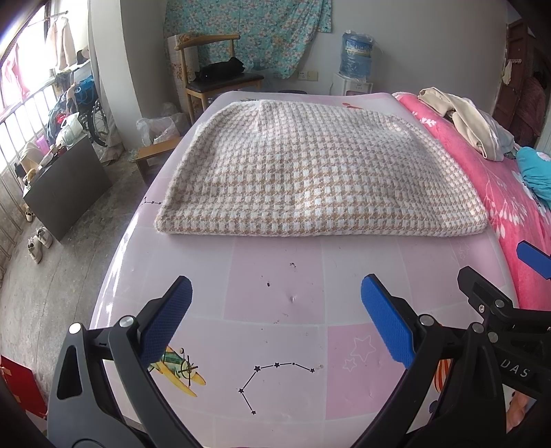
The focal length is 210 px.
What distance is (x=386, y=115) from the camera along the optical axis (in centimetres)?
33.5

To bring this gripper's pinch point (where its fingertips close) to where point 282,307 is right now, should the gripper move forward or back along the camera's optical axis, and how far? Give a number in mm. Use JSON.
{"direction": "forward", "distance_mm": 53}

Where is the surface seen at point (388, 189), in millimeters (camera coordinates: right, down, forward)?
(132, -37, 223)

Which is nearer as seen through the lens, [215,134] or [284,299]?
[284,299]

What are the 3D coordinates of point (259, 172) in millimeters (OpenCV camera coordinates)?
(-20, -56, 245)

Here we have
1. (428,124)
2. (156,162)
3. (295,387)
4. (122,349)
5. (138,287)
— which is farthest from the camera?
(156,162)

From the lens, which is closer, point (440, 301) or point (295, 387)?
point (295, 387)

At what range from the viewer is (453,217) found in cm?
21.4

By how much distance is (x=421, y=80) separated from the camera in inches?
49.62

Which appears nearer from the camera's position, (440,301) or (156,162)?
(440,301)

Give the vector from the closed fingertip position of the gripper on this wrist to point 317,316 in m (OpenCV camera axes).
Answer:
(0.038, 0.054, 0.047)

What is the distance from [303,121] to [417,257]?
0.245m

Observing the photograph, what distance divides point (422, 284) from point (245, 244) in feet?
0.677

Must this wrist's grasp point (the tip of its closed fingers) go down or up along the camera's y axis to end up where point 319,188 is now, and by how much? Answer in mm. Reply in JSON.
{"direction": "up", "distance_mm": 69}

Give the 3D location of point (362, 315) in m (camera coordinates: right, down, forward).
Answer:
(0.082, 0.092, 0.174)

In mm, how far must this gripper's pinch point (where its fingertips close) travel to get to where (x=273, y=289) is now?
71

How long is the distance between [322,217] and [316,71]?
1.699 m

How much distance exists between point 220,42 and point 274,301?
1.754 metres

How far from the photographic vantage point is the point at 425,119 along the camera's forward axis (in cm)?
42.9

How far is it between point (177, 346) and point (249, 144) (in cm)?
25.4

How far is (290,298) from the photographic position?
0.188m

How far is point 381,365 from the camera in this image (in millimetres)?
142

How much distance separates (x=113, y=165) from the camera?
1181 millimetres

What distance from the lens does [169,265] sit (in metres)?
0.213

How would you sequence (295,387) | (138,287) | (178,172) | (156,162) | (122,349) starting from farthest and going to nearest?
1. (156,162)
2. (178,172)
3. (138,287)
4. (295,387)
5. (122,349)

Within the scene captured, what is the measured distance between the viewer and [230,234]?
0.732 ft

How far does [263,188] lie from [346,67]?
5.102ft
